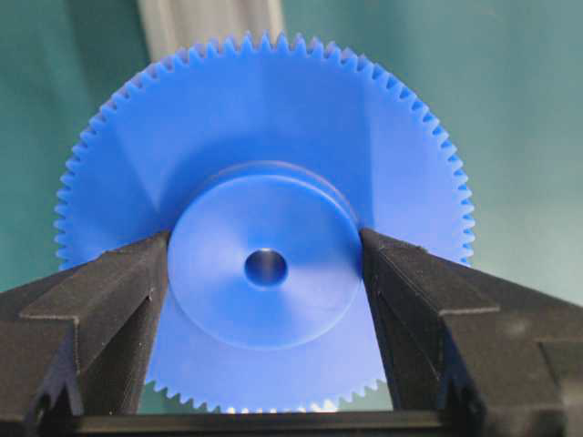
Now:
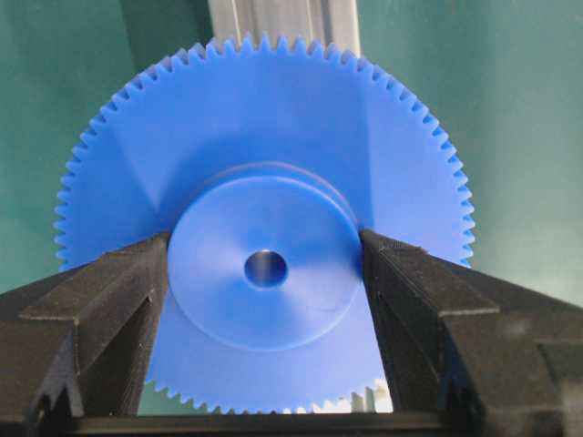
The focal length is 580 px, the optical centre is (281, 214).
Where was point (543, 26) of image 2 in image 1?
[464, 26]
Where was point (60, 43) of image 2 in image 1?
[16, 41]
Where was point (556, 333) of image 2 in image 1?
on the gripper
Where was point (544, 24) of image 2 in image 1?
[465, 23]
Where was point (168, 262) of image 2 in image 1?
moved
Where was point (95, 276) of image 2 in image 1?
on the gripper
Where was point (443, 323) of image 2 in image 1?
on the gripper
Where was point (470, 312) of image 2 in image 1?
on the gripper
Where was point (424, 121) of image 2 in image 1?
moved
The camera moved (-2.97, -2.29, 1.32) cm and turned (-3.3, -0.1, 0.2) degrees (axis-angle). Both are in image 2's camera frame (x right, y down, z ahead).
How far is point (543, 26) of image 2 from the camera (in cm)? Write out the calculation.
Same point in image 1: (464, 26)
Lens distortion: small
Corrected for the turn = (464, 26) rotated by (3.3, 0.1, -0.2) degrees = (468, -12)
Parallax in x = 468 - 543 = -75 px
Pixels from centre = 468 - 281 = 187 px
Depth = (focal length * move right - pixels from centre * move ahead) / parallax = (580 * (-2.97) - 187 * 1.32) / (-75) = (-1722.6 - 246.84) / (-75) = -1969.44 / (-75) = 26.3 cm
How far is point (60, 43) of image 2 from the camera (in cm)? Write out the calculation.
Same point in image 1: (16, 41)
Lens distortion: small
Corrected for the turn = (16, 41) rotated by (3.3, 0.1, -0.2) degrees = (11, 5)
Parallax in x = 11 - 60 = -49 px
Pixels from centre = 11 - 281 = -270 px
Depth = (focal length * move right - pixels from centre * move ahead) / parallax = (580 * (-2.97) - (-270) * 1.32) / (-49) = (-1722.6 - (-356.4)) / (-49) = -1366.2 / (-49) = 27.9 cm
